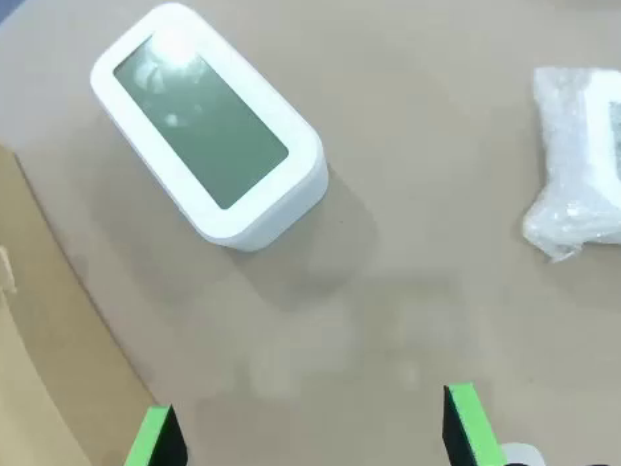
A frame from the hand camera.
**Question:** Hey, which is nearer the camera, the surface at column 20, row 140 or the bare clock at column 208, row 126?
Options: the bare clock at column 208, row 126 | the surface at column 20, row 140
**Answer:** the bare clock at column 208, row 126

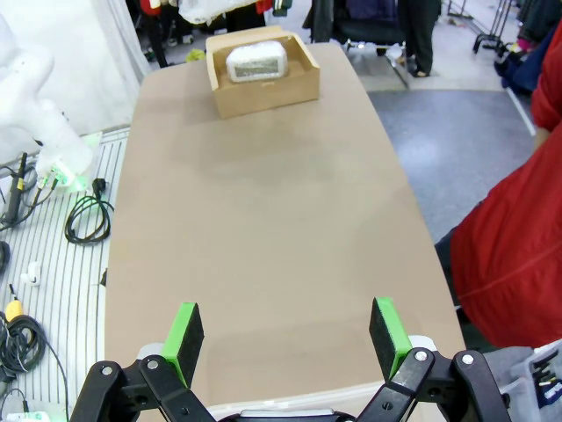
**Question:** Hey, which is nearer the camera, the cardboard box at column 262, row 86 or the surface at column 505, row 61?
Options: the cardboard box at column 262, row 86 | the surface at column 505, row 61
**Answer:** the cardboard box at column 262, row 86

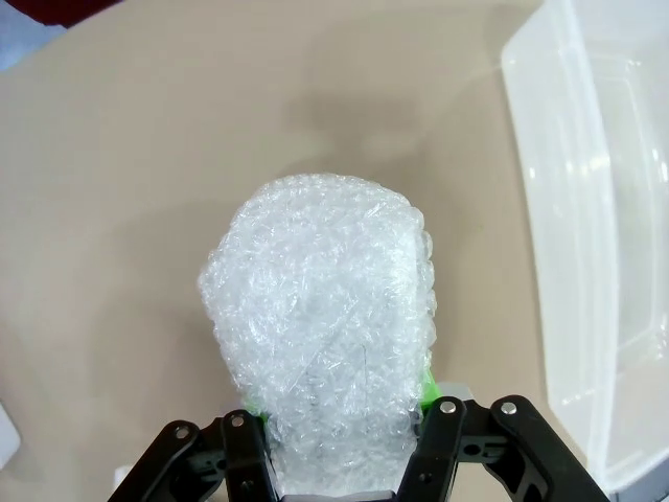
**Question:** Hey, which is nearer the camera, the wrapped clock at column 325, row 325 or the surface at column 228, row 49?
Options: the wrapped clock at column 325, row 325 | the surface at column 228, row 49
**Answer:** the wrapped clock at column 325, row 325

